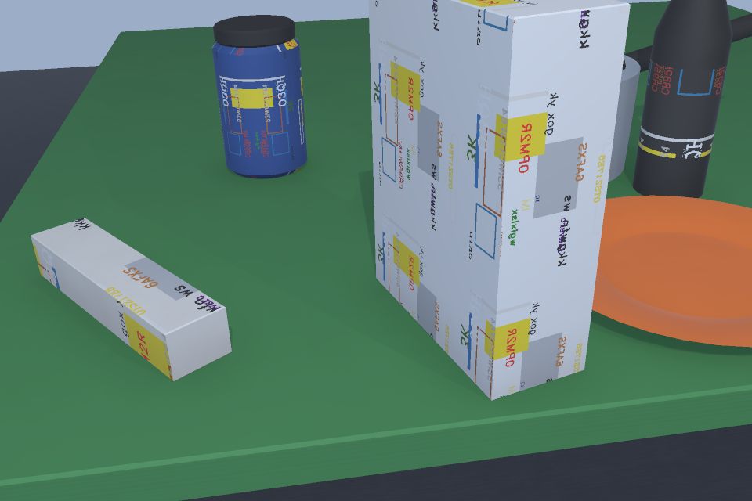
the box near (x=134, y=297) / the jar near (x=260, y=95) distance ... 10.9 inches
point (x=410, y=206) / point (x=254, y=31) distance ... 11.1 inches
point (x=20, y=117) / point (x=131, y=82) distance ... 128.6 inches
point (x=524, y=355) / point (x=600, y=295) distance ... 4.3 inches
the jar near (x=260, y=95) distance from lens ... 27.2 inches
depth of point (x=524, y=355) ... 16.9 inches
closer to viewer the box near (x=134, y=297) vs point (x=221, y=110) ... The box near (x=134, y=297)
further back: point (x=131, y=82) or point (x=20, y=117) ... Point (x=20, y=117)
